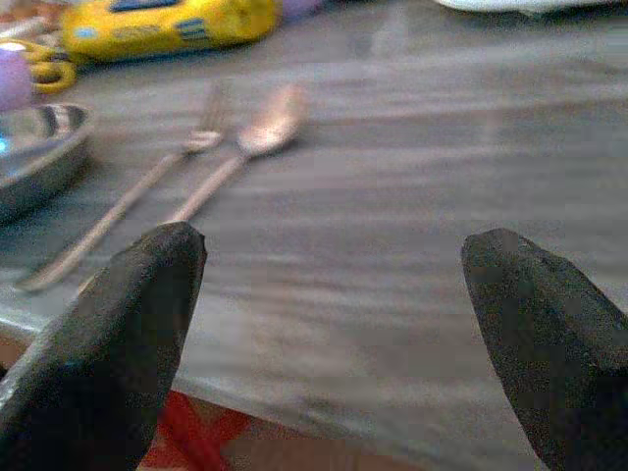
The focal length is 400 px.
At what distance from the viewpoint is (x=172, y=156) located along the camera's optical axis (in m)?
0.281

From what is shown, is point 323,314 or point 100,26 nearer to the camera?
point 323,314

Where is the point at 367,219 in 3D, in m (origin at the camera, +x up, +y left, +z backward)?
(0.004, -0.025, -0.182)

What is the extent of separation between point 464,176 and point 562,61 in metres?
0.158

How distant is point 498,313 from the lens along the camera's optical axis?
0.271ft

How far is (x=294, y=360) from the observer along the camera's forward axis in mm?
132

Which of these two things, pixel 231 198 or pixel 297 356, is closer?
pixel 297 356

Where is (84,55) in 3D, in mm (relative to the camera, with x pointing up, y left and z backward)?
(224, 301, -513)

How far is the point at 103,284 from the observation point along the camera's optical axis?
0.225 ft

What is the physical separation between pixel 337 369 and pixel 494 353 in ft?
0.181

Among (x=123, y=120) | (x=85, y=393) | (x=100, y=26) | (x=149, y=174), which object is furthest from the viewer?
(x=100, y=26)

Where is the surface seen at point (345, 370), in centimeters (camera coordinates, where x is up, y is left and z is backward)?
(-4.6, -1.0, -12.5)

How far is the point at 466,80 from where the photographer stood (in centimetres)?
28.3

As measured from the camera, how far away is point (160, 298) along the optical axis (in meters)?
0.073

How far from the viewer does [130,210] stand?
0.769 feet

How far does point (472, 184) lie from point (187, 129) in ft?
0.742

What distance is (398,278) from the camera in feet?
0.494

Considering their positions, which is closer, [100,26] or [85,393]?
[85,393]

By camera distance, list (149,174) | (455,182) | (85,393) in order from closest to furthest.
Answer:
(85,393) → (455,182) → (149,174)

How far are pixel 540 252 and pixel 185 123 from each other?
305 mm

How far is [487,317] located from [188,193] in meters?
0.190

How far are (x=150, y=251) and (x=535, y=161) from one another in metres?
0.183

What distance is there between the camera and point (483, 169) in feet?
0.639
